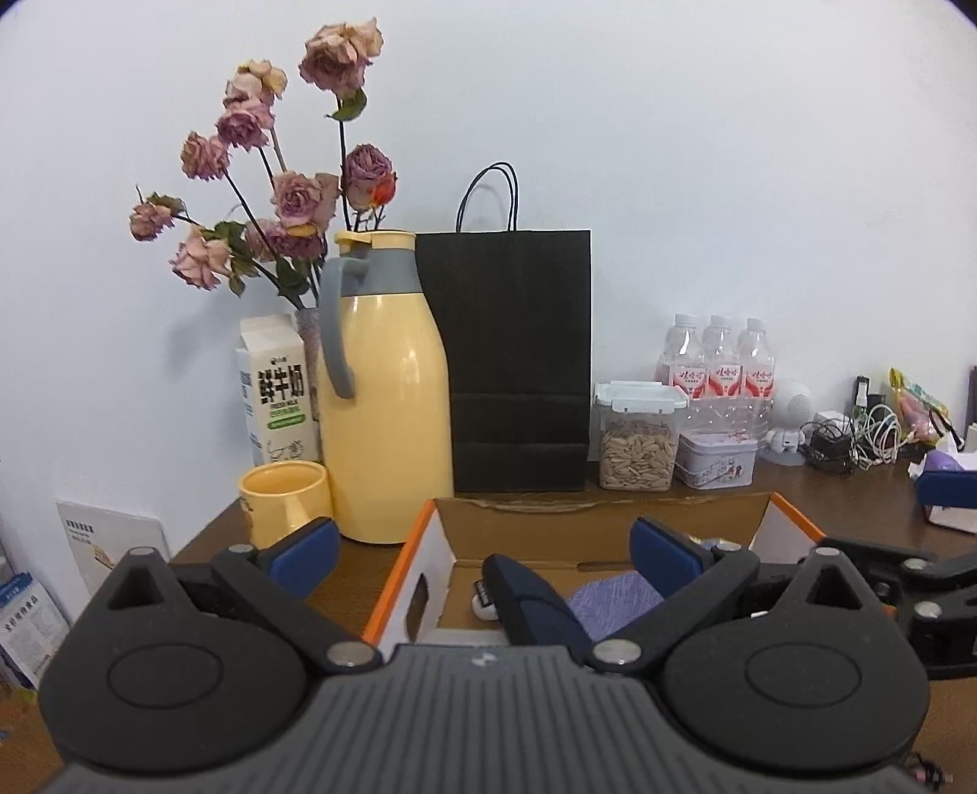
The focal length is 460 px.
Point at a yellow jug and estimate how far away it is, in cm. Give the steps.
Location: (384, 420)
Endpoints: (317, 390), (448, 383)
Size in the image = sqrt((448 - 317)^2 + (390 - 383)^2) = 131 px
Physical size: about 13.2 cm
Distance from the camera = focal length * physical size / size in the image = 460 * 13.2 / 131 = 46.4 cm
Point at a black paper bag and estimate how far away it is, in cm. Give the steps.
Location: (507, 296)
Endpoints: (503, 232), (508, 490)
Size in the image = sqrt((508 - 503)^2 + (490 - 232)^2) = 258 px
Physical size: about 32.5 cm
Distance from the camera = focal length * physical size / size in the image = 460 * 32.5 / 258 = 57.9 cm
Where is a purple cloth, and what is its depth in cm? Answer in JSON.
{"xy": [605, 604], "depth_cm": 32.0}
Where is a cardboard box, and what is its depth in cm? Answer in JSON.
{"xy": [574, 544], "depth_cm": 39.7}
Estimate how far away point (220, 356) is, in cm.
67.2
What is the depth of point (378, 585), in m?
0.38
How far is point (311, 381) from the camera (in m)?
0.53
